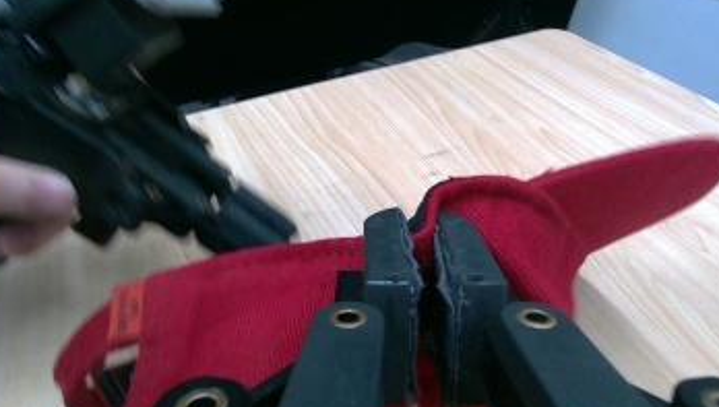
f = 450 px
The depth at the point at (689, 248) is 0.280m.
The depth at the point at (89, 108) is 0.178m.
The depth at the point at (612, 139) is 0.370m.
The depth at the point at (556, 122) is 0.388m.
The depth at the point at (158, 139) is 0.203m.
The depth at the point at (354, 135) is 0.375m.
The estimated depth of the point at (191, 257) from the camera is 0.280m.
The real-world distance between the point at (556, 122) and the point at (689, 248) is approximately 0.152m.
